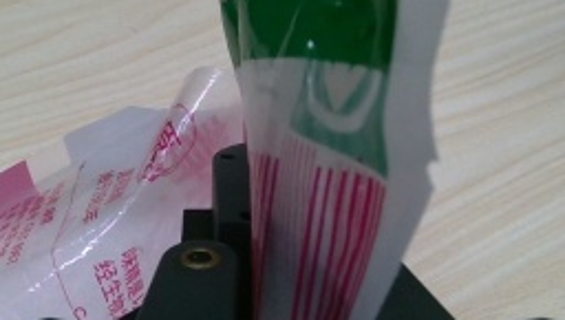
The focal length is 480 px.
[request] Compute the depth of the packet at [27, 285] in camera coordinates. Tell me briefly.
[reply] Around 153 millimetres.
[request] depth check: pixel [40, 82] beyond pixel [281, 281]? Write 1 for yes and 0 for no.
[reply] 1
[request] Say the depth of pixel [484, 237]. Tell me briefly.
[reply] Maybe 190 millimetres.
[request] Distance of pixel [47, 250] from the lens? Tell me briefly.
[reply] Roughly 160 millimetres.
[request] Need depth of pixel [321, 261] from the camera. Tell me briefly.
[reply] Close to 63 millimetres.
